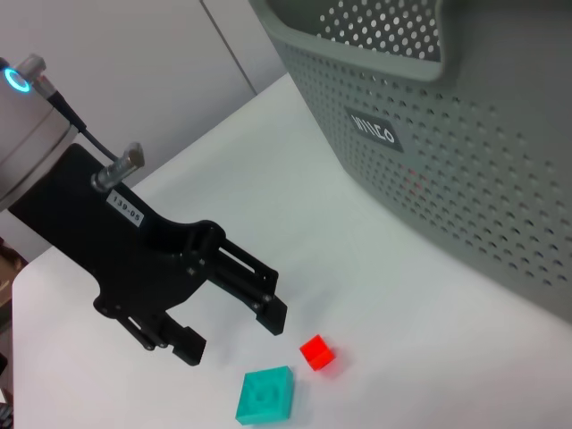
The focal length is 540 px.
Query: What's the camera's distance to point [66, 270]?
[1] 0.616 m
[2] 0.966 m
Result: 1
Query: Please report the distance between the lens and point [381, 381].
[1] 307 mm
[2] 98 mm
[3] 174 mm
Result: 1
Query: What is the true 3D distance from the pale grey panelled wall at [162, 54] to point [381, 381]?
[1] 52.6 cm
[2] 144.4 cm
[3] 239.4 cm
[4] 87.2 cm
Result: 1
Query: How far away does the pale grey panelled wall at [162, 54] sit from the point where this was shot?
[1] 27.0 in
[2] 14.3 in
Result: 1
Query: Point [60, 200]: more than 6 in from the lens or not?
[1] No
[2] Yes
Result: 2
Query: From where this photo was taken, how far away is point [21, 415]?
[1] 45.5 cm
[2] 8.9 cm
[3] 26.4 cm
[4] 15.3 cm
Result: 1
